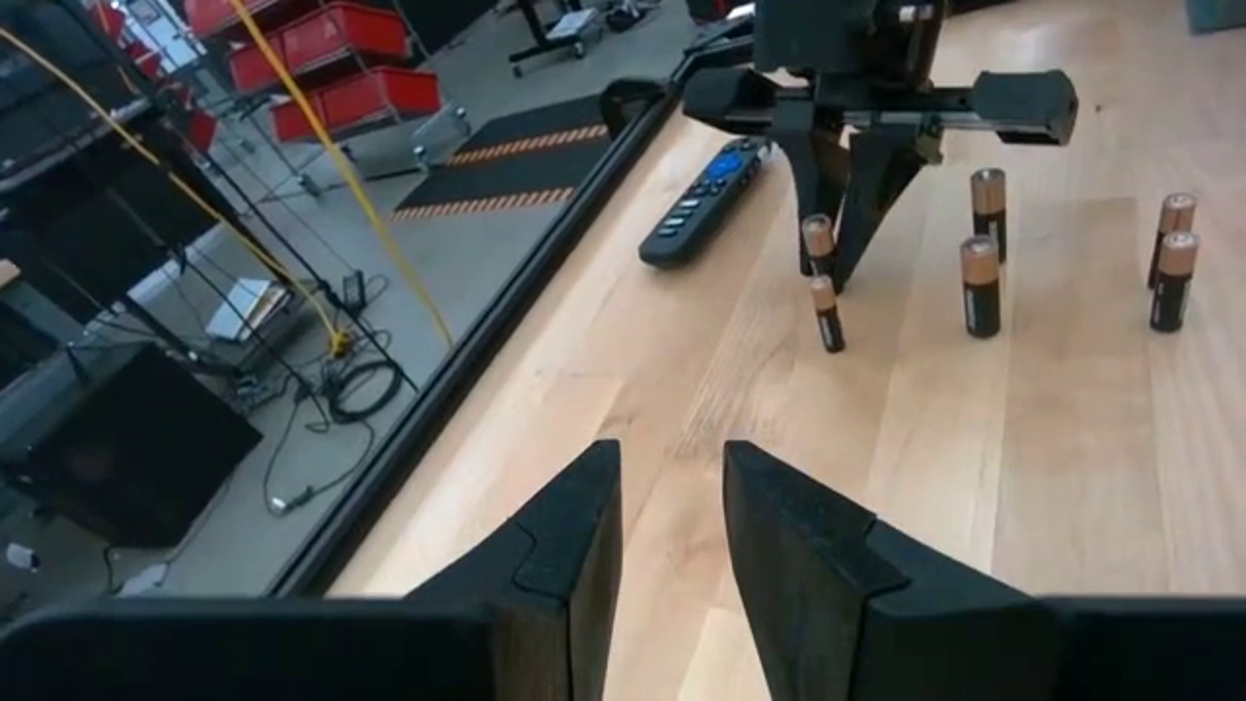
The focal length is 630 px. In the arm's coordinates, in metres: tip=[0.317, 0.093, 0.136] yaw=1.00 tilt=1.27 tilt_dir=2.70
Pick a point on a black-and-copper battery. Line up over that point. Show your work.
Black-and-copper battery: at (980, 254)
Going straight down, the gripper lands: below the picture
Offset right in the picture ≈ 0.106 m
Offset up in the picture ≈ 0.151 m
Picture right, in the arm's axes = (cos(yaw), sin(yaw)) = (cos(1.00), sin(1.00)) = (0.540, 0.841)
Picture up, in the arm's axes = (-sin(yaw), cos(yaw)) = (-0.841, 0.540)
Move = offset right * picture right + offset up * picture up = 0.106 * (0.540, 0.841) + 0.151 * (-0.841, 0.540) = (-0.070, 0.171) m
New position = tip + move = (0.317, 0.093) + (-0.070, 0.171) = (0.247, 0.264) m
Distance to move = sqrt((-0.070)^2 + 0.171^2) = 0.185 m
Already lined up (within 0.02 m)? 0.185 >= 0.02, so no
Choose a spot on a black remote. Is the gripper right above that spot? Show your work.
Black remote: at (686, 230)
Going straight down, the gripper lands: below the picture
Offset right in the picture ≈ -0.017 m
Offset up in the picture ≈ 0.296 m
Picture right, in the arm's axes = (cos(yaw), sin(yaw)) = (cos(1.00), sin(1.00)) = (0.540, 0.841)
Picture up, in the arm's axes = (-sin(yaw), cos(yaw)) = (-0.841, 0.540)
Move = offset right * picture right + offset up * picture up = -0.017 * (0.540, 0.841) + 0.296 * (-0.841, 0.540) = (-0.258, 0.146) m
New position = tip + move = (0.317, 0.093) + (-0.258, 0.146) = (0.059, 0.239) m
Distance to move = sqrt((-0.258)^2 + 0.146^2) = 0.296 m
Lined up (within 0.02 m)? 0.296 >= 0.02, so no
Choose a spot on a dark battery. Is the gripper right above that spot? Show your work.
Dark battery: at (1178, 246)
Going straight down, the gripper lands: below the picture
Offset right in the picture ≈ 0.165 m
Offset up in the picture ≈ 0.128 m
Picture right, in the arm's axes = (cos(yaw), sin(yaw)) = (cos(1.00), sin(1.00)) = (0.540, 0.841)
Picture up, in the arm's axes = (-sin(yaw), cos(yaw)) = (-0.841, 0.540)
Move = offset right * picture right + offset up * picture up = 0.165 * (0.540, 0.841) + 0.128 * (-0.841, 0.540) = (-0.019, 0.208) m
New position = tip + move = (0.317, 0.093) + (-0.019, 0.208) = (0.298, 0.301) m
Distance to move = sqrt((-0.019)^2 + 0.208^2) = 0.209 m
Lined up (within 0.02 m)? 0.209 >= 0.02, so no
